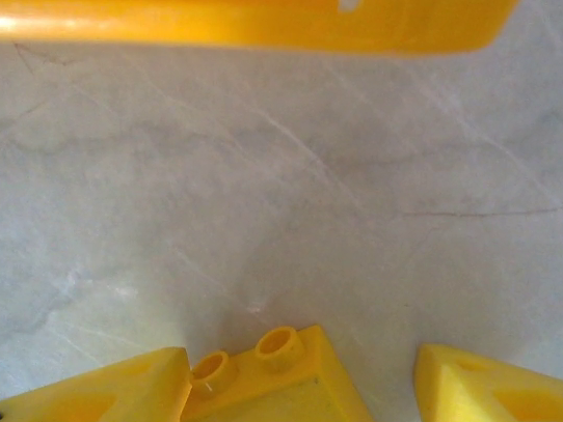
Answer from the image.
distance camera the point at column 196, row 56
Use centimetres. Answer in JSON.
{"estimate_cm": 7.3}
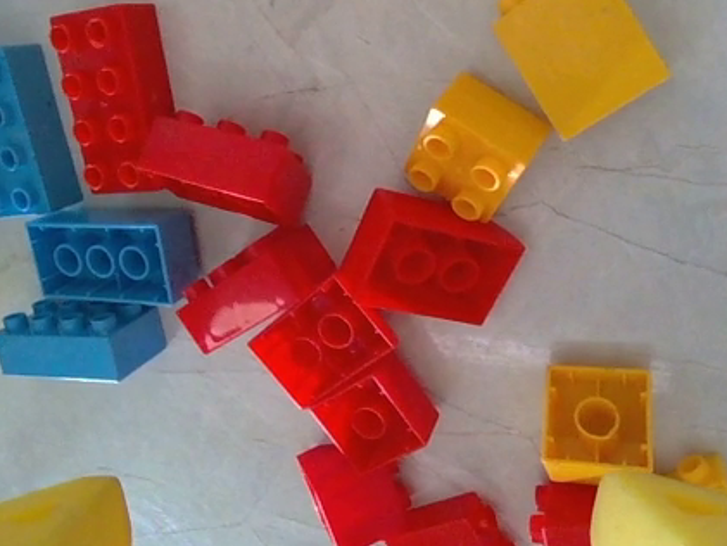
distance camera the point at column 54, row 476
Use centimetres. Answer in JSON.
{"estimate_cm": 34.8}
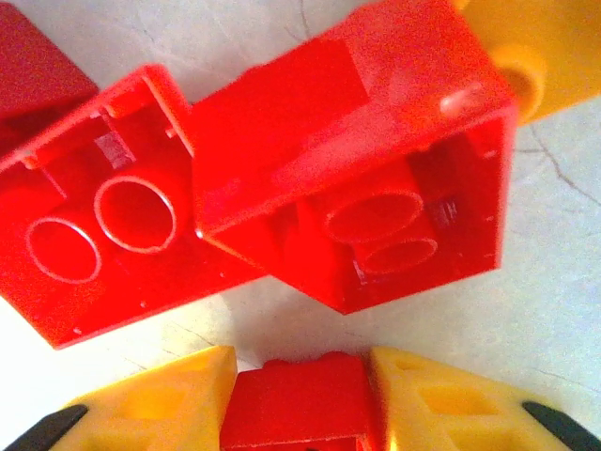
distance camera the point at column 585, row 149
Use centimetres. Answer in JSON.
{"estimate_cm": 6.3}
